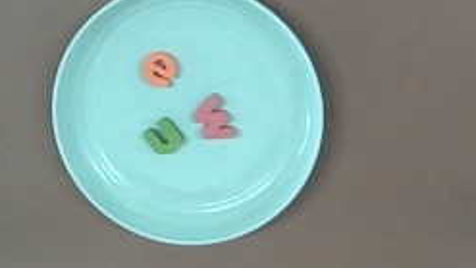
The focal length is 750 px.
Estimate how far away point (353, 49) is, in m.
0.554
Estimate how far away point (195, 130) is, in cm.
56.7
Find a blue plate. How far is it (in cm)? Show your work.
Position in the image: (203, 191)
Edge pixels: (52, 112), (322, 112)
Size in pixels = 322 − 52 = 270 px
Real size ≈ 19.9 cm
Depth = focal length × real size ÷ size in pixels = 750 × 19.9 ÷ 270 = 55.3 cm
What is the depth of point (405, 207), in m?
0.574
